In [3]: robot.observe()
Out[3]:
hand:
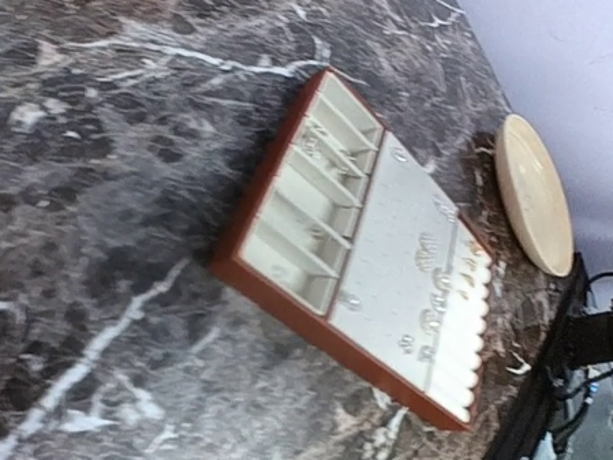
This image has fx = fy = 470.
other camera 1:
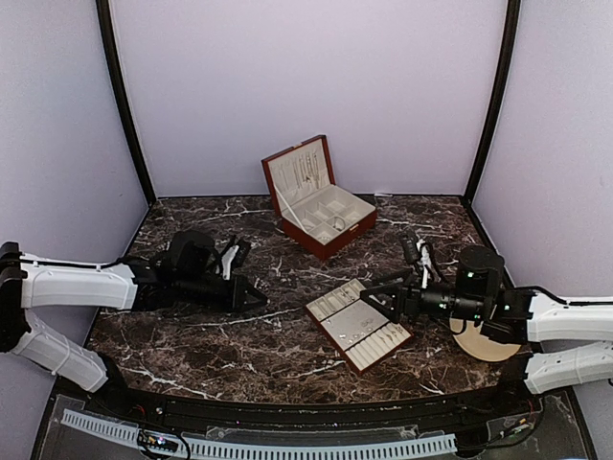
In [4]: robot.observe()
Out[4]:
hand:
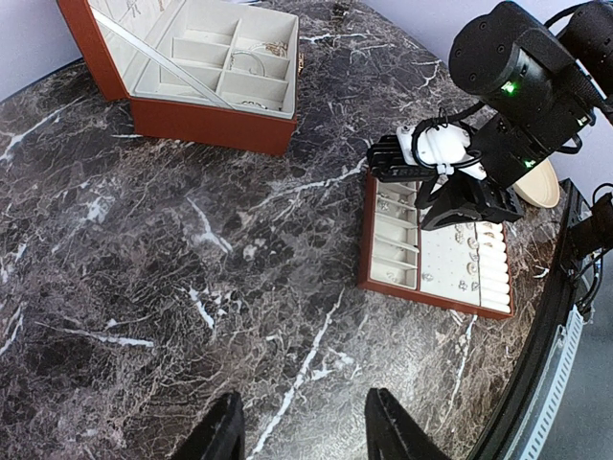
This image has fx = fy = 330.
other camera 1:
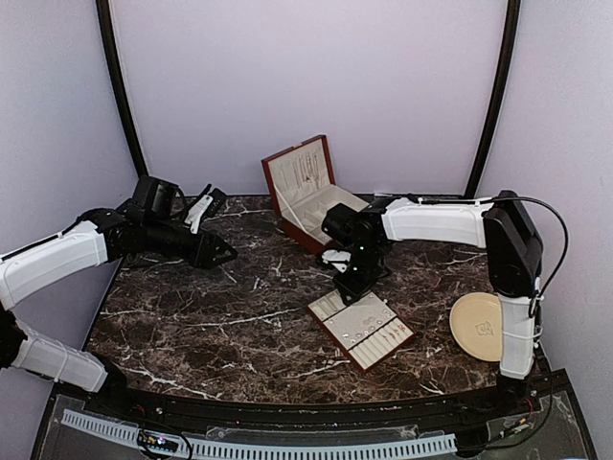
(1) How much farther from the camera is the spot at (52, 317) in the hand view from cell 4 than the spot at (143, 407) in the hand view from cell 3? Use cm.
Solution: 5.2 centimeters
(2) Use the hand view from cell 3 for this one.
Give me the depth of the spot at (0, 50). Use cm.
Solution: 17.1 centimeters
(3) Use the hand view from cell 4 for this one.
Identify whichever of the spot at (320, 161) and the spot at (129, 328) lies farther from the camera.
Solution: The spot at (320, 161)
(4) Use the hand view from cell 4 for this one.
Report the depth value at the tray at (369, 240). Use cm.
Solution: 32.6 centimeters
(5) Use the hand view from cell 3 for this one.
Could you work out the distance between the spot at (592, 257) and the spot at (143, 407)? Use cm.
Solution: 72.4 centimeters
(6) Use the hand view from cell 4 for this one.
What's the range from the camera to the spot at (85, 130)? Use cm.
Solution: 31.1 centimeters
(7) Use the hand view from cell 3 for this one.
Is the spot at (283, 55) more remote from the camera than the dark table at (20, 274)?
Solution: Yep
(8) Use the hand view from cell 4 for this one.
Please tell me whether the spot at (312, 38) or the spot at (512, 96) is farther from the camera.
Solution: The spot at (312, 38)
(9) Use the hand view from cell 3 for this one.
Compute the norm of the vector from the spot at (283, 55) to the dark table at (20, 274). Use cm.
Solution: 21.7 centimeters
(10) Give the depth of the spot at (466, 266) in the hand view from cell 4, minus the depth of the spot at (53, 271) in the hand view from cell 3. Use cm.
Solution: 18.0 centimeters
